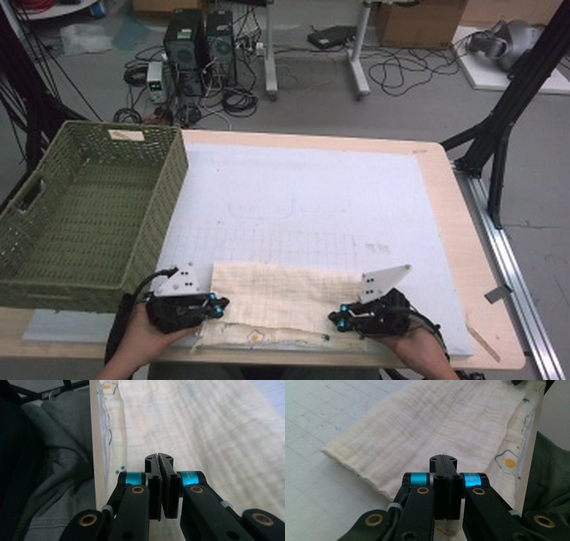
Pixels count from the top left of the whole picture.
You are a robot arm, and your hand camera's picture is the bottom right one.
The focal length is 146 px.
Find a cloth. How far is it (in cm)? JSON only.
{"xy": [436, 420], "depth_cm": 16.8}
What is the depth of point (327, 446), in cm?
12.3
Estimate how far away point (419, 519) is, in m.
0.054
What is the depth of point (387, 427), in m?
0.146
